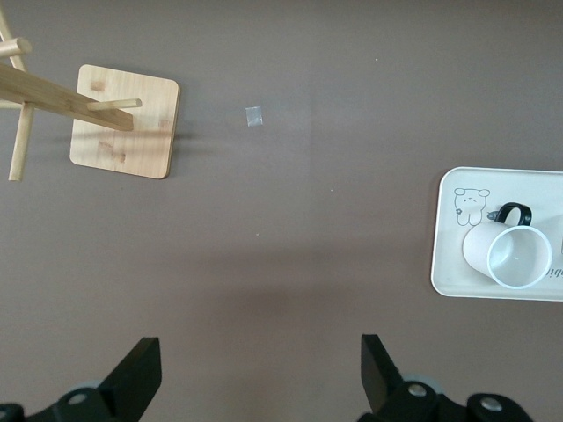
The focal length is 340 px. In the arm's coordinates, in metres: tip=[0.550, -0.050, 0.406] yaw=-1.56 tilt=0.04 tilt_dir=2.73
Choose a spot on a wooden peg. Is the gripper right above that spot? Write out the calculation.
Wooden peg: pixel (26, 116)
Spot straight below the gripper: (282, 220)
Error right in the picture ≈ -0.234 m
Error up in the picture ≈ 0.140 m
Picture right, in the arm's axes = (cos(yaw), sin(yaw)) = (cos(-1.56), sin(-1.56)) = (0.011, -1.000)
Picture up, in the arm's axes = (-sin(yaw), cos(yaw)) = (1.000, 0.011)
Move = error right * picture right + error up * picture up = -0.234 * (0.011, -1.000) + 0.140 * (1.000, 0.011) = (0.137, 0.236) m
Goal = tip + move = (0.550, -0.050) + (0.137, 0.236) = (0.687, 0.186) m
Distance to move = sqrt(0.137^2 + 0.236^2) = 0.273 m
Lined up (within 0.02 m)? 0.273 >= 0.02, so no
